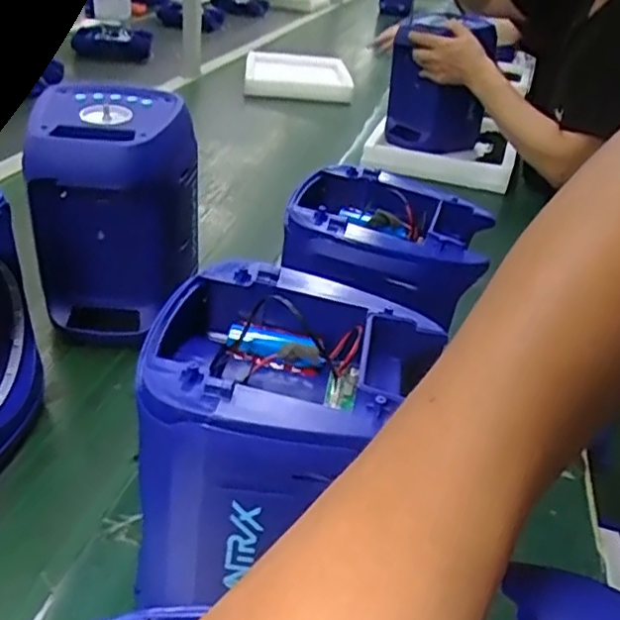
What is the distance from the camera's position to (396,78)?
1.385 metres

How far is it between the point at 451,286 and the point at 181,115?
1.142 ft

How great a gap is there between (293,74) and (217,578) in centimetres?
208.2

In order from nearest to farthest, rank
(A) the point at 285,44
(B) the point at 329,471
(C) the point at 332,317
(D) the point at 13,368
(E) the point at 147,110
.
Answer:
(B) the point at 329,471 < (C) the point at 332,317 < (D) the point at 13,368 < (E) the point at 147,110 < (A) the point at 285,44

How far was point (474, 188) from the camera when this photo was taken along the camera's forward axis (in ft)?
4.294

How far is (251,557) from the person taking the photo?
0.366 metres

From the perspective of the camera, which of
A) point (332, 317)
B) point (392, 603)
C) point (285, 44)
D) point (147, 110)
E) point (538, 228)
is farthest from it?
point (285, 44)

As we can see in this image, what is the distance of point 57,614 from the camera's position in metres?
0.459

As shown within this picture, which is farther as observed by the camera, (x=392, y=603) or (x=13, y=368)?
(x=13, y=368)

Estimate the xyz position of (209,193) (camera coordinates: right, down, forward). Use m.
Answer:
(-0.185, -0.214, 1.198)

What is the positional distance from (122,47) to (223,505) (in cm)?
200.0

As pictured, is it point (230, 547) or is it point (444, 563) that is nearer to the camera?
point (444, 563)

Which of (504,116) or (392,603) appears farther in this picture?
(504,116)

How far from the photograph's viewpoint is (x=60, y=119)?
0.672 m

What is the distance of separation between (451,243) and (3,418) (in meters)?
0.413

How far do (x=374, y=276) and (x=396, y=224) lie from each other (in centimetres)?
11.7

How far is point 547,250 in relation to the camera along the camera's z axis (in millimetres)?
234

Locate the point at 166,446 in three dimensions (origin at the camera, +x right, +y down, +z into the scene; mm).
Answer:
(-74, 71, 338)

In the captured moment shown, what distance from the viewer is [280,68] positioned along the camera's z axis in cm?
218.1

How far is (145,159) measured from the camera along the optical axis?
0.652 m

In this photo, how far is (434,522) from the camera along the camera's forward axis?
0.146 m

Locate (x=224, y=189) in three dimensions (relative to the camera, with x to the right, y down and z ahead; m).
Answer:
(-0.155, -0.218, 1.180)

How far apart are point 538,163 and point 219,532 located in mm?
1051
